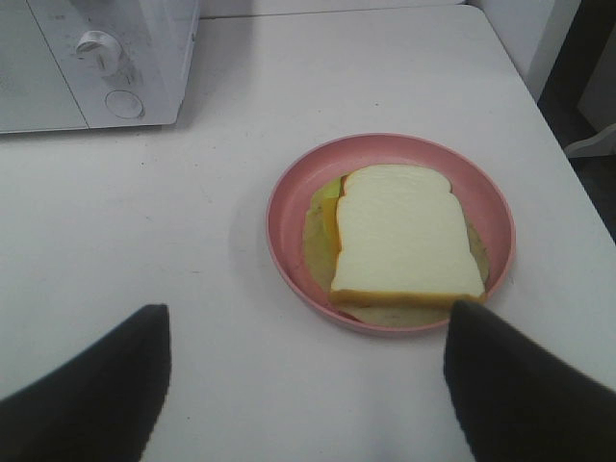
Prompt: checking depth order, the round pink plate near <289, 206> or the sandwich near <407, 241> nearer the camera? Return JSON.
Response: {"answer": "sandwich"}

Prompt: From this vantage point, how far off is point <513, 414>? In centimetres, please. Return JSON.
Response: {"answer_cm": 8.8}

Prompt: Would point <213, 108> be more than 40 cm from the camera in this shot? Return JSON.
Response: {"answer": true}

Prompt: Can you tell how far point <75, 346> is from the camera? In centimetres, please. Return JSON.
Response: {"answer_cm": 37.8}

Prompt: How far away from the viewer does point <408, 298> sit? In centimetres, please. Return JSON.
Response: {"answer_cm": 34.6}

